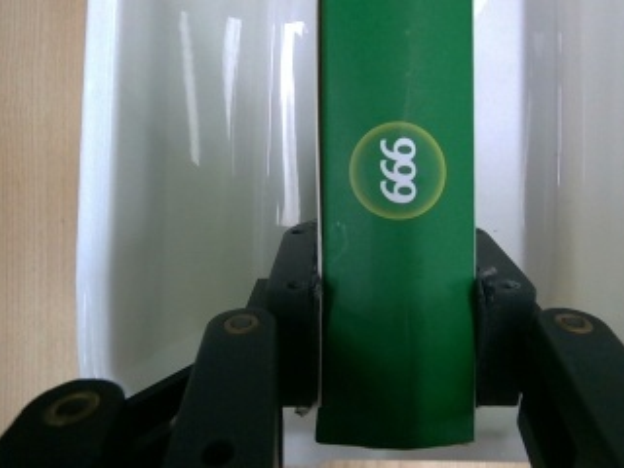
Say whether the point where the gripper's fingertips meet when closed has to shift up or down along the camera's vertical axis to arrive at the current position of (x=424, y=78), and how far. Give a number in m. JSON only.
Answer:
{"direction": "up", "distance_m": 0.036}

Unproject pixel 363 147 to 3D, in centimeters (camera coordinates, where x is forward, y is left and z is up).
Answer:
(8.1, -1.0, 1.7)

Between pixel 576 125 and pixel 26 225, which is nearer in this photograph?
pixel 576 125

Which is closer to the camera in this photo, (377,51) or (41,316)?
(377,51)

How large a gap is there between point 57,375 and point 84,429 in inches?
8.14

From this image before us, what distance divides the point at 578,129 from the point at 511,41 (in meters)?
0.06

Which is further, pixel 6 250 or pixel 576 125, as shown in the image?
pixel 6 250

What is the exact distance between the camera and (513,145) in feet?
0.68

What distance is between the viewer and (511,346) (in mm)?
77

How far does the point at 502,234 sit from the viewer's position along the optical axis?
207 millimetres

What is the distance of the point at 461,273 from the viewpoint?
80 mm

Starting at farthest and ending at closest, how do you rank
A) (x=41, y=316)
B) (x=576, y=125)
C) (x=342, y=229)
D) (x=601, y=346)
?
(x=41, y=316) → (x=576, y=125) → (x=342, y=229) → (x=601, y=346)

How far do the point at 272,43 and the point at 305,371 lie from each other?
0.19 m

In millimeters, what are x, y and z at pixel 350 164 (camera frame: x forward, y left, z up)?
(81, -8, 13)

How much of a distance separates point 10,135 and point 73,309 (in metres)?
0.10

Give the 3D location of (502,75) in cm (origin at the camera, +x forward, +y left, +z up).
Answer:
(20.9, -9.8, 8.2)

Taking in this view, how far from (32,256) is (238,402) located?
0.22 m

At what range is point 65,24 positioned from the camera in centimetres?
23.5

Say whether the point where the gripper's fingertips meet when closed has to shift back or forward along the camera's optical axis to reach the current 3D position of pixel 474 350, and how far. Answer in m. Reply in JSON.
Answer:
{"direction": "back", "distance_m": 0.032}

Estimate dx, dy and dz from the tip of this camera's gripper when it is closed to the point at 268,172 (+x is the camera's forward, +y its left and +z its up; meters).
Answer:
(0.109, 0.040, 0.038)

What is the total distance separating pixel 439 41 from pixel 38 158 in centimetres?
22.8

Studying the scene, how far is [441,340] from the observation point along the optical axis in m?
0.08

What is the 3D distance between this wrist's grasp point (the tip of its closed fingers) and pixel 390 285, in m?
0.03

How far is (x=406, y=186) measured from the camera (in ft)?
0.26

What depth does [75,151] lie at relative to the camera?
0.760 ft

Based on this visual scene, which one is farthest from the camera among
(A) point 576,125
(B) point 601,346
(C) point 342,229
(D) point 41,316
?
(D) point 41,316

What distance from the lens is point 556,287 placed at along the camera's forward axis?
20.5 cm
